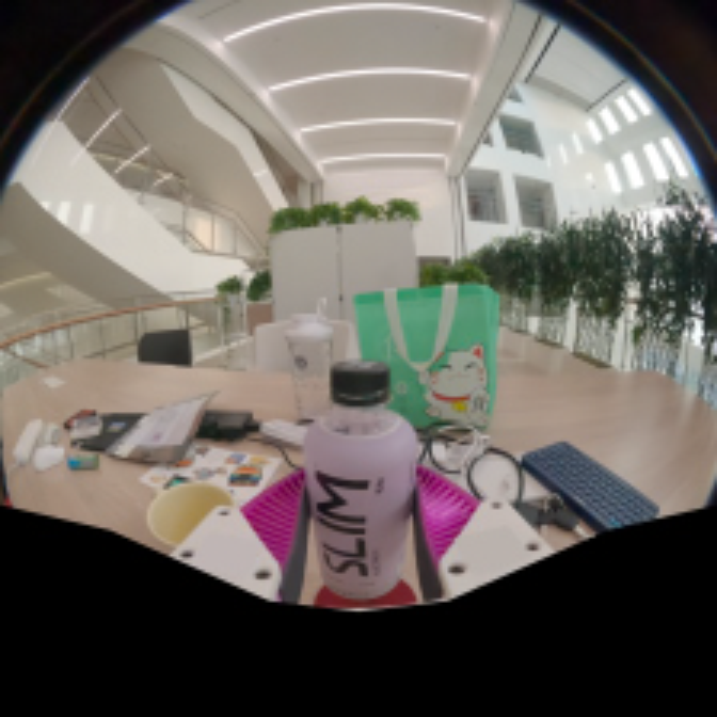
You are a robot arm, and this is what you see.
shallower of the white cap near (308, 328) and the pale table near (561, 401): the white cap
true distance point (564, 420) to the teal bag near (433, 340): 36.4 centimetres
d(the white planter box near (344, 264), the white cap near (308, 328)): 243.9 centimetres
depth reading for the white planter box near (344, 264): 276.1 centimetres
dist the pale table near (561, 401) to point (398, 449): 69.5 centimetres
distance point (372, 254) to point (382, 286): 34.4 centimetres
depth order point (248, 315) vs the teal bag near (433, 340) - farther: point (248, 315)
